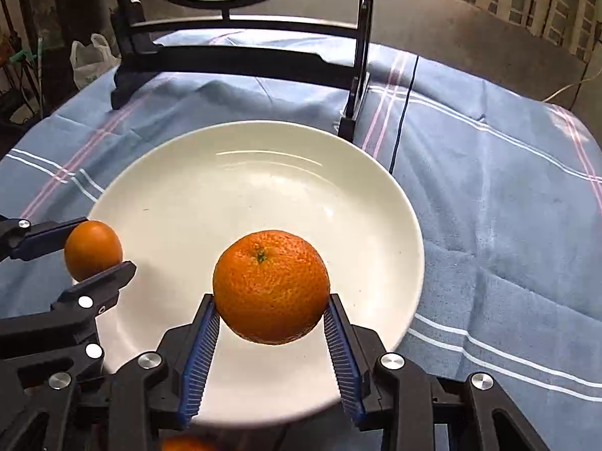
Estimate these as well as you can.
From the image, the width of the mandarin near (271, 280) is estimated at 41 millimetres.
